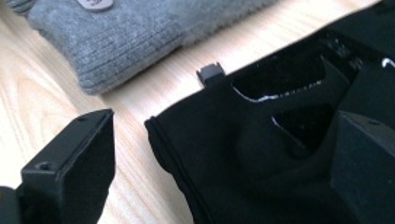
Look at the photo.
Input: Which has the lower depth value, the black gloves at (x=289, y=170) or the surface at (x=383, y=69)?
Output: For the black gloves at (x=289, y=170) versus the surface at (x=383, y=69), closer to the camera is the black gloves at (x=289, y=170).
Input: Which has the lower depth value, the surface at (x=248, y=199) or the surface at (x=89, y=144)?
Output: For the surface at (x=248, y=199) versus the surface at (x=89, y=144), closer to the camera is the surface at (x=89, y=144).
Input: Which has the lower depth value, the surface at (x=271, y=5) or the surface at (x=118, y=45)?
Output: For the surface at (x=271, y=5) versus the surface at (x=118, y=45), closer to the camera is the surface at (x=118, y=45).
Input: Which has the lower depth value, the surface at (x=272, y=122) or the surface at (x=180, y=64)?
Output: For the surface at (x=272, y=122) versus the surface at (x=180, y=64), closer to the camera is the surface at (x=272, y=122).
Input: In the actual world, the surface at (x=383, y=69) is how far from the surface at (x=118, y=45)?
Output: As the crow flies, the surface at (x=383, y=69) to the surface at (x=118, y=45) is 13.1 centimeters.
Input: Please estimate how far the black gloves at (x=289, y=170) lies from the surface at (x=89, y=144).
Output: The distance from the black gloves at (x=289, y=170) to the surface at (x=89, y=144) is 8.2 centimeters.
